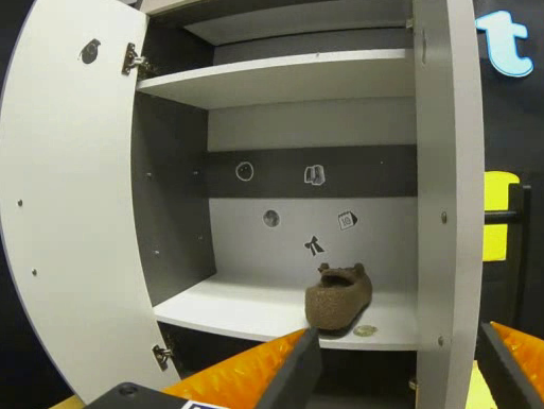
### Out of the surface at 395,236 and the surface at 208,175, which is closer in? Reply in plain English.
Comparing how far the surface at 395,236 and the surface at 208,175 are from the camera, the nearer is the surface at 395,236.

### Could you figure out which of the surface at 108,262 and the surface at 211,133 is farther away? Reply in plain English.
Comparing the surface at 211,133 and the surface at 108,262, the more distant object is the surface at 211,133.

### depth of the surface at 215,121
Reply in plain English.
The surface at 215,121 has a depth from the camera of 80.7 centimetres.

